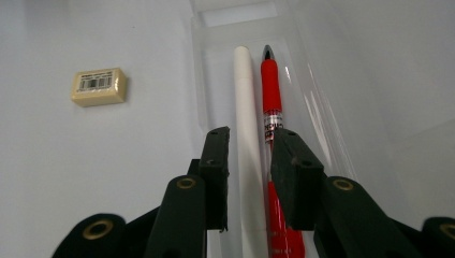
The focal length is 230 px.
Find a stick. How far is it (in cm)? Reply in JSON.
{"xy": [244, 101], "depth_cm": 14.5}
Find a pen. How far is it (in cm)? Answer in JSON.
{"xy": [272, 91], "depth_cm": 14.5}
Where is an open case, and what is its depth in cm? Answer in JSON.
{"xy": [322, 129], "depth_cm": 14.5}
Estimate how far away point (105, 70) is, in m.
0.162
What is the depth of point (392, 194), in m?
0.128
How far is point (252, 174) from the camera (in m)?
0.128
